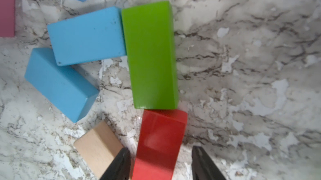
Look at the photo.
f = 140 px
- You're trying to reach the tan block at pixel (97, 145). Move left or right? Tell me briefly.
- The answer is left.
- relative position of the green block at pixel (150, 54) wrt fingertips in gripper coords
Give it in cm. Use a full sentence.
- Move the gripper 0.5 centimeters to the left, 6.3 centimeters up and 1.8 centimeters forward.
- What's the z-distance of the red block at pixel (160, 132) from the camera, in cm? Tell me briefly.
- Roughly 9.0 centimeters from the viewpoint.
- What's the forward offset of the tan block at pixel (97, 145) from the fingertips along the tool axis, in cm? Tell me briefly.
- 1.2 centimeters from the fingertips.
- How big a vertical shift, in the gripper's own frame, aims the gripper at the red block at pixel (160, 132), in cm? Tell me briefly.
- 1.8 centimeters up in the tool frame.
